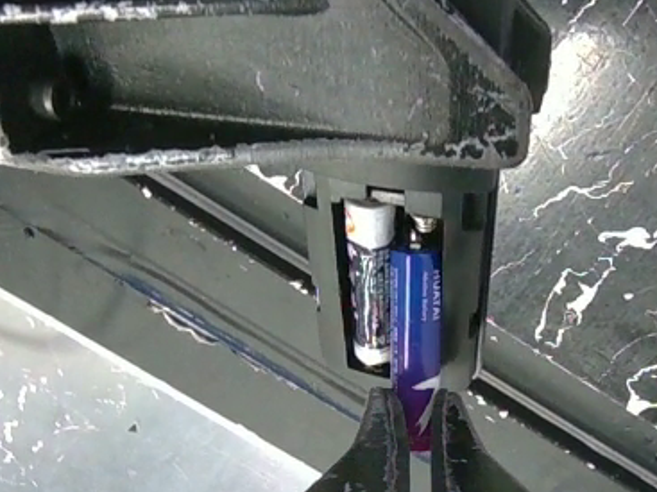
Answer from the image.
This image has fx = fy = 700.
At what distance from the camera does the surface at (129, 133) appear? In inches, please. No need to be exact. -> Close to 5 in.
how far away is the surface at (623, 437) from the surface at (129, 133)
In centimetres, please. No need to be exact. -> 32 cm
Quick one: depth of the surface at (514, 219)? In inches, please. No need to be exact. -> Its depth is about 12 in.
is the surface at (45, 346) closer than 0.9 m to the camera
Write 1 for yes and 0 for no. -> 1
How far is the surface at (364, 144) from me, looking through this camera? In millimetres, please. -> Roughly 111 mm from the viewpoint.
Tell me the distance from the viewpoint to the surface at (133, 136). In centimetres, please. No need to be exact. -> It's 12 cm away.
